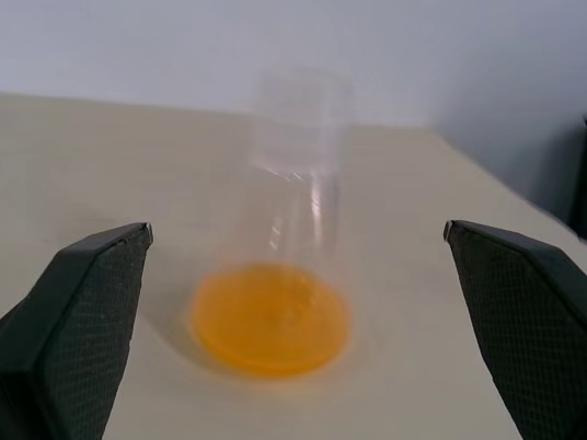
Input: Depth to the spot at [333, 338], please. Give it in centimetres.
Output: 27.5 cm
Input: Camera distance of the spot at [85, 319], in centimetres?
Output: 6.6 cm
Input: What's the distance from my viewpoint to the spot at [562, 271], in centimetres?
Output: 7.2 cm
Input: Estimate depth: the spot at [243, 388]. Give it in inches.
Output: 9.4 in
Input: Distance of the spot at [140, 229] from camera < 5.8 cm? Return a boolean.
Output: false
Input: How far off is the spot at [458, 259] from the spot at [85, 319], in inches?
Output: 3.1 in
